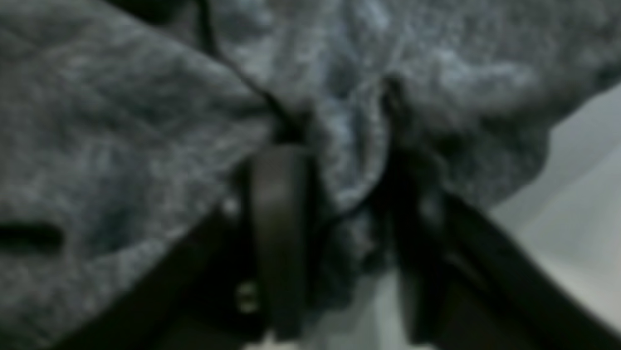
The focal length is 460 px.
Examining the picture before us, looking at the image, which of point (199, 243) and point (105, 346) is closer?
point (105, 346)

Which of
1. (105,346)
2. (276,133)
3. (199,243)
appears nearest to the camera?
(105,346)

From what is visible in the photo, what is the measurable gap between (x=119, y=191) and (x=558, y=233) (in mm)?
120

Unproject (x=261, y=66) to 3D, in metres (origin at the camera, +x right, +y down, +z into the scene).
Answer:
(-0.011, -0.026, 0.115)

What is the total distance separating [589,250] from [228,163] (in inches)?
4.17

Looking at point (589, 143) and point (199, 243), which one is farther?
point (589, 143)

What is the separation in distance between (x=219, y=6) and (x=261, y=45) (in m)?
0.01

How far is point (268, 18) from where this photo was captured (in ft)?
0.39

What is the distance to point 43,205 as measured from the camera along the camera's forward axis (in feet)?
0.36

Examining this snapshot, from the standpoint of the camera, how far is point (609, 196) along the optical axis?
12.7 centimetres

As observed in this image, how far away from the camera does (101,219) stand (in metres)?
0.11

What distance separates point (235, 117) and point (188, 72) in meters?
0.01

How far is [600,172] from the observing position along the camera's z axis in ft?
0.42

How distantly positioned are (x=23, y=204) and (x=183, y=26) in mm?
57

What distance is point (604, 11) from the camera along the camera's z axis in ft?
0.38

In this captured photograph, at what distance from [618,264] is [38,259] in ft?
0.52

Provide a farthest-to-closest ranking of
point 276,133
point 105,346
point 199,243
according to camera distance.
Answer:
point 276,133, point 199,243, point 105,346

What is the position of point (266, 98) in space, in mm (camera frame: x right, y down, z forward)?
(-10, -18, 113)

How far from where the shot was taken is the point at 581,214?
0.13m

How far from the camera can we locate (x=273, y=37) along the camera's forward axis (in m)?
0.12

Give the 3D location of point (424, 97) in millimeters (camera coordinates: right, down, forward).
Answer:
(28, -18, 109)

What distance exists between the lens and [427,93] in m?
0.11
